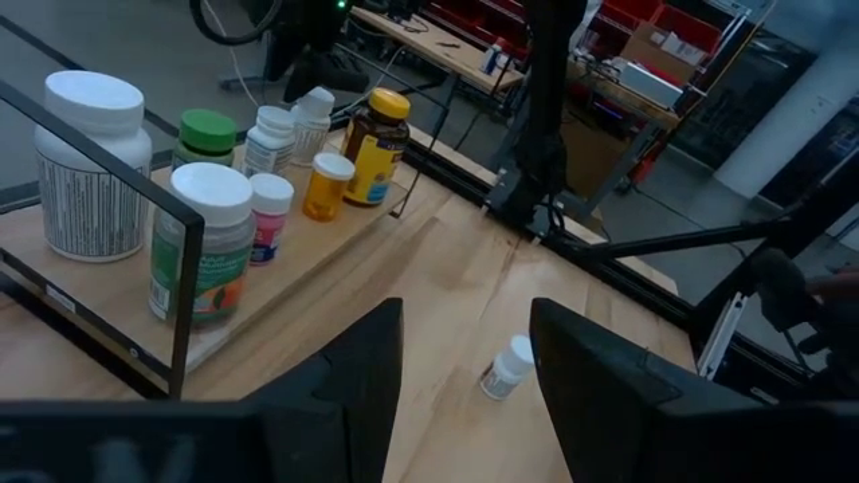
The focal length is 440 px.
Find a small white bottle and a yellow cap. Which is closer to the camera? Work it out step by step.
Small white bottle: pixel (512, 366), depth ≈ 43.4 cm
Yellow cap: pixel (389, 102), depth ≈ 48.7 cm
Depths: 43.4 < 48.7
Closer to the camera: small white bottle
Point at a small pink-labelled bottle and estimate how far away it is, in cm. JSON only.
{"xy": [273, 188], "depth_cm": 37.1}
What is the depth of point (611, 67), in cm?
220.8
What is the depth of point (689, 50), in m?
2.442
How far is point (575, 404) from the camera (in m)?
0.082
